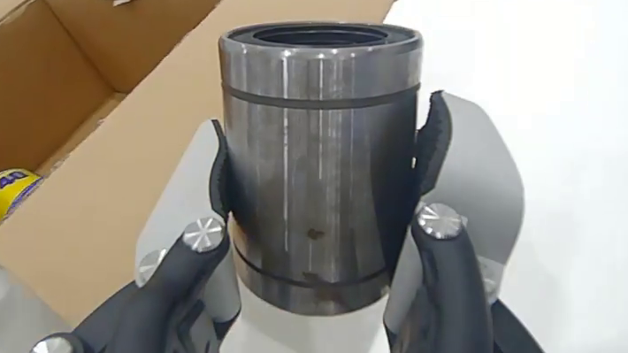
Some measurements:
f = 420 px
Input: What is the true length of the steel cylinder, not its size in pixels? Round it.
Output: ~8cm.
